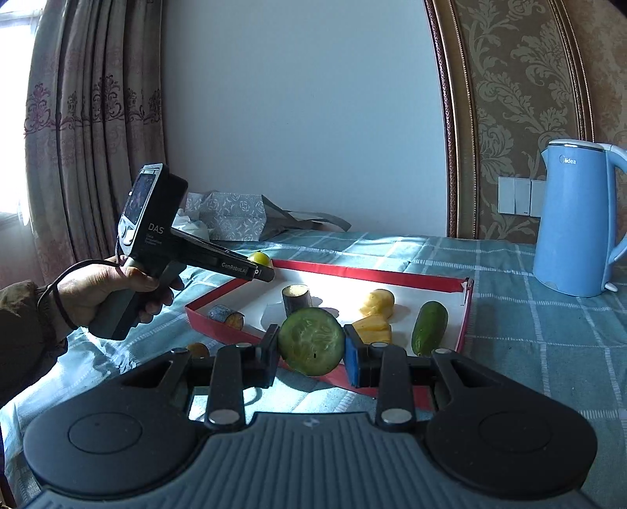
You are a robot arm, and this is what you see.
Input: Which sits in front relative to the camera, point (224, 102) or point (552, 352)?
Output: Point (552, 352).
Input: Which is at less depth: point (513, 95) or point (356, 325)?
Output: Point (356, 325).
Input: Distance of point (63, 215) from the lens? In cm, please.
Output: 81.3 cm.
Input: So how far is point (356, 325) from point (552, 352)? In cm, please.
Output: 22.3 cm.
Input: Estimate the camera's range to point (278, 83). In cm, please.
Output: 86.5 cm.
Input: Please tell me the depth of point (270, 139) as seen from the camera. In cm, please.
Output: 95.3 cm.
